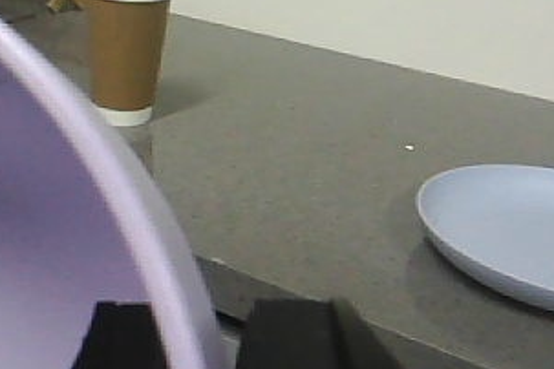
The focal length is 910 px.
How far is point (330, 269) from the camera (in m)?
0.663
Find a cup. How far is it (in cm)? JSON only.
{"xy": [125, 8], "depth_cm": 85.0}
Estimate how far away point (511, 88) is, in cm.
113.4
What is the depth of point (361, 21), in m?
1.223
